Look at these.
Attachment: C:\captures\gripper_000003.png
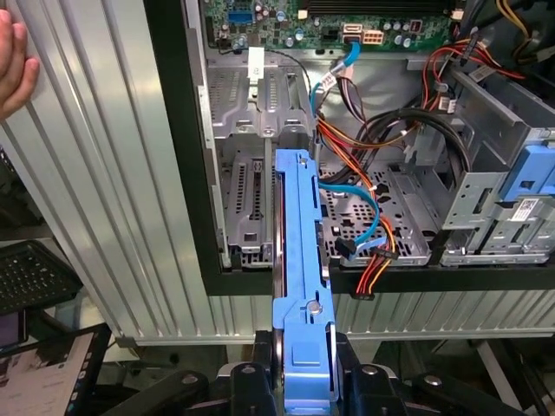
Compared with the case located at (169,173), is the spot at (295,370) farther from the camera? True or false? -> false
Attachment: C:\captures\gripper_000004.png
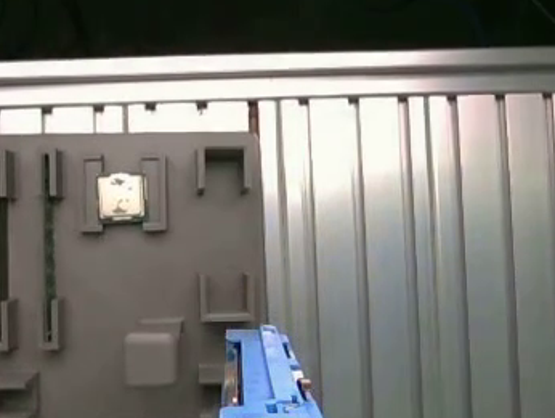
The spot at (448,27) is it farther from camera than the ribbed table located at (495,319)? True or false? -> true
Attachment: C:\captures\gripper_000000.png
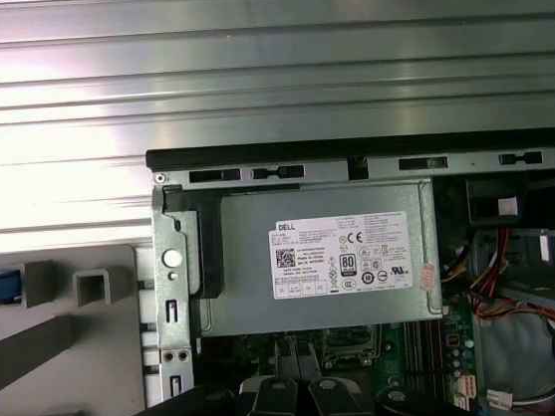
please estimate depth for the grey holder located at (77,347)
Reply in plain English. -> Roughly 14.1 in.
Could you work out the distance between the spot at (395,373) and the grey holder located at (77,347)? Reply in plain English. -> ~11.5 in
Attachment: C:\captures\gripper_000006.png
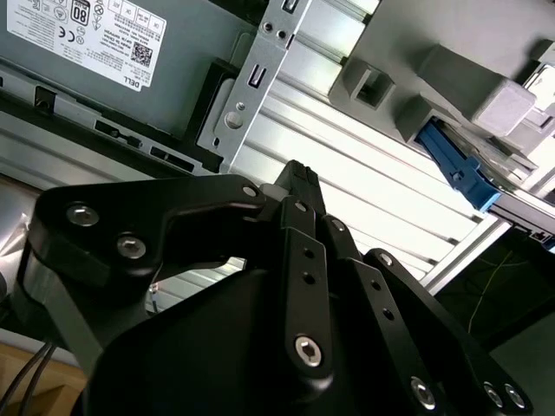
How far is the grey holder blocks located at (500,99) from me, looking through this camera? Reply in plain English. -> Roughly 7.7 in.
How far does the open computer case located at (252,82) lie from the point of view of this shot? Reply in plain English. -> It's about 6.8 in away.
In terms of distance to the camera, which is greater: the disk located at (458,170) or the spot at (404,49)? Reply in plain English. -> The spot at (404,49), I'd say.
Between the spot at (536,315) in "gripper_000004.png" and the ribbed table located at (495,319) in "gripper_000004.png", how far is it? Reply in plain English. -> Approximately 1.4 in.
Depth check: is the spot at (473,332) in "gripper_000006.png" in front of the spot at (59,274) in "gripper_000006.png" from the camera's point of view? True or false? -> false
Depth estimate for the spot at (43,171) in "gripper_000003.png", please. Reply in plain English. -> It's about 17.5 in away.
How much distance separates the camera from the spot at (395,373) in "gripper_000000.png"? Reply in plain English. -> 14.0 in.
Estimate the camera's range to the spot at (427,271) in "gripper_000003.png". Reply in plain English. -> Depth: 12.7 in.
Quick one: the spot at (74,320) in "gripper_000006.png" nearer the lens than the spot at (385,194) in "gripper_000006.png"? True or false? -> true
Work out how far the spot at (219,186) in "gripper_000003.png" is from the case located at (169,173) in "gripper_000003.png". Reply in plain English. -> About 8.6 in, straight-line.
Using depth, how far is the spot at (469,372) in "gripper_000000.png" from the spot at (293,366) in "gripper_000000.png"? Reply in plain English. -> About 11.6 in.
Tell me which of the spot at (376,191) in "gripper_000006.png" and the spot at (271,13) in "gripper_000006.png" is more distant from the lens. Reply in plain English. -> My answer is the spot at (376,191) in "gripper_000006.png".
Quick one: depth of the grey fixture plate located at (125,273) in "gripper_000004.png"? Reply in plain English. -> It's roughly 18.4 in from the lens.
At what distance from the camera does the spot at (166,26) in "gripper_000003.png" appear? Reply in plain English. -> About 7.2 in.
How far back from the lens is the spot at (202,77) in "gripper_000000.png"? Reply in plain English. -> 15.0 in or so.
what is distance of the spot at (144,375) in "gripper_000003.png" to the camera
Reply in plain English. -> It's about 95.2 in away.
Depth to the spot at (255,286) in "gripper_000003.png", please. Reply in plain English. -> That's 13.0 in.
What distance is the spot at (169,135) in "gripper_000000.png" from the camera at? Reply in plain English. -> That's 14.8 in.
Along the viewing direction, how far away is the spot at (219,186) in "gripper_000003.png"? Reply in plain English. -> The camera is 10.4 in from the spot at (219,186) in "gripper_000003.png".
